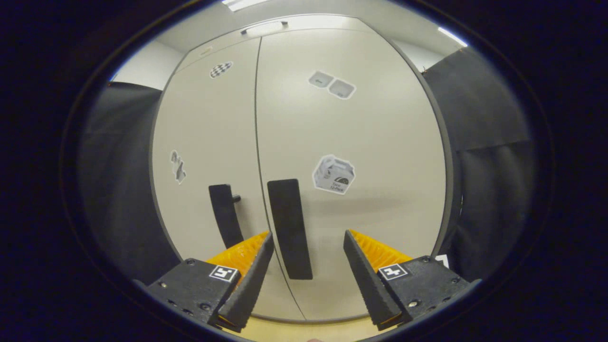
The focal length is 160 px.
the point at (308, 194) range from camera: 0.172 m
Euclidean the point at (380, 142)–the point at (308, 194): 0.110 m
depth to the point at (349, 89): 0.162 m
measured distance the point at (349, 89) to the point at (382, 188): 0.147 m
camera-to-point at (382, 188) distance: 0.164 m
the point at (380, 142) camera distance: 0.162 m
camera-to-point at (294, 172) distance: 0.173 m
